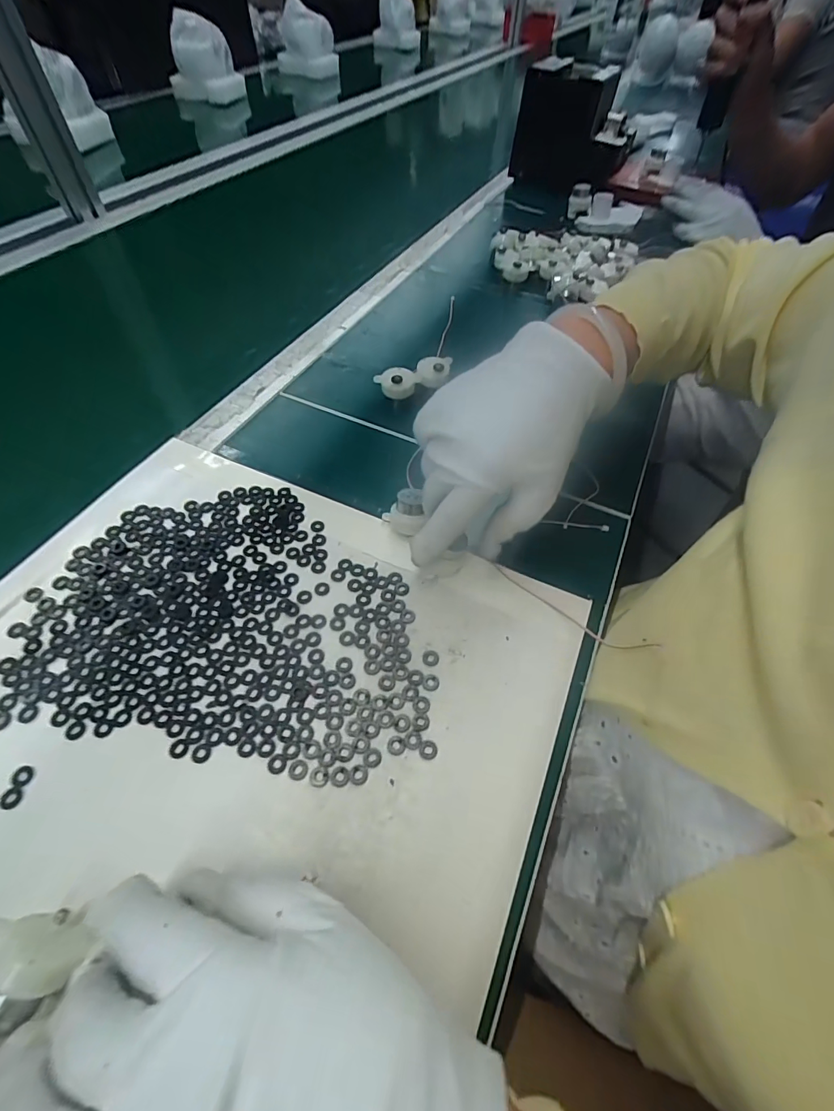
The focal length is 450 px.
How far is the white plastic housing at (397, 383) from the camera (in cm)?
43.2
